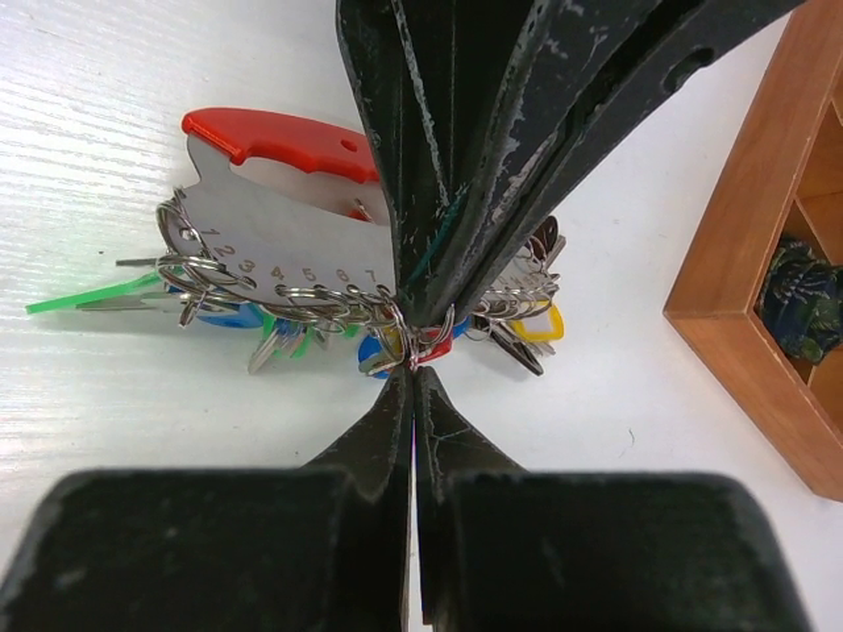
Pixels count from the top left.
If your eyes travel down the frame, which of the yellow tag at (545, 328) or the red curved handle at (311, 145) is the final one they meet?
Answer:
The yellow tag.
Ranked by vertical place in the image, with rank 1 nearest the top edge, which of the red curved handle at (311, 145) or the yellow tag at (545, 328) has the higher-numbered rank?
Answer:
The yellow tag.
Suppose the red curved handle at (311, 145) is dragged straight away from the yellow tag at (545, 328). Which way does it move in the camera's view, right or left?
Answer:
Left.
